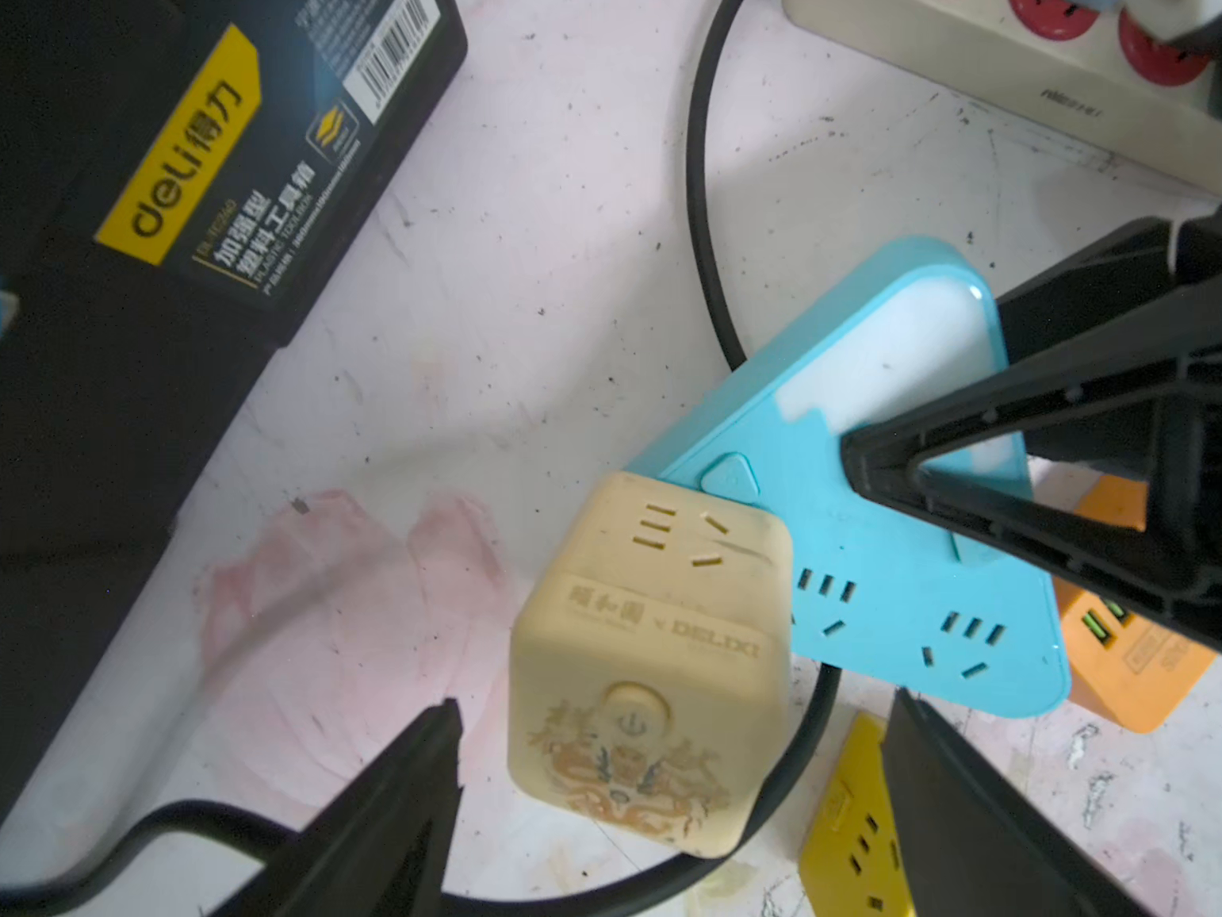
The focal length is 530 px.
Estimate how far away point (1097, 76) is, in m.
0.197
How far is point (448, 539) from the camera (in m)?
0.196
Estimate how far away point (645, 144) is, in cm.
21.1
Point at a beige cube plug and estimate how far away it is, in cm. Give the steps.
Location: (652, 658)
Endpoints: (523, 610), (787, 703)
Size in the image = sqrt((787 - 523)^2 + (703 - 610)^2) = 280 px
Physical size ≈ 5.4 cm
Distance = focal length * physical size / size in the image = 530 * 5.4 / 280 = 10.2 cm
